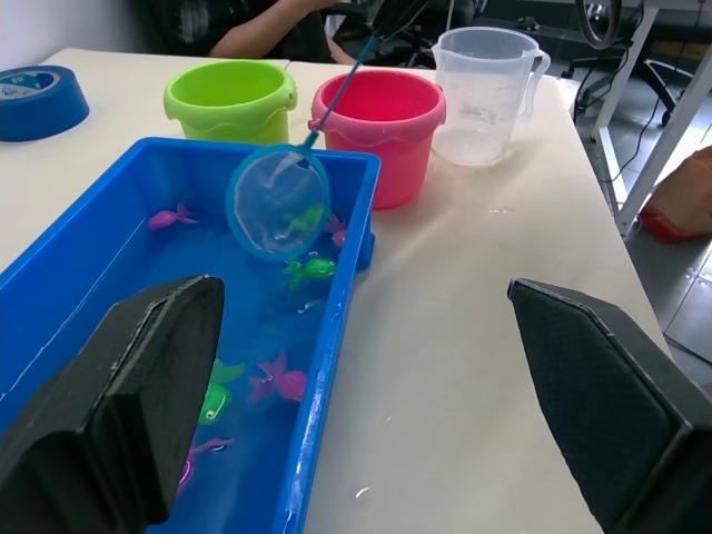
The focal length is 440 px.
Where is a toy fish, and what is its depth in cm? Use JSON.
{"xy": [164, 217], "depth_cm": 36.8}
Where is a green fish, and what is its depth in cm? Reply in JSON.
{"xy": [220, 401], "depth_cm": 25.1}
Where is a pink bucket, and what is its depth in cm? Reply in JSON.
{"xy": [398, 125], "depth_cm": 35.5}
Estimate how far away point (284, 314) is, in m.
0.303
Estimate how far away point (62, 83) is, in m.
0.553
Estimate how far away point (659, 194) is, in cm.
116.7
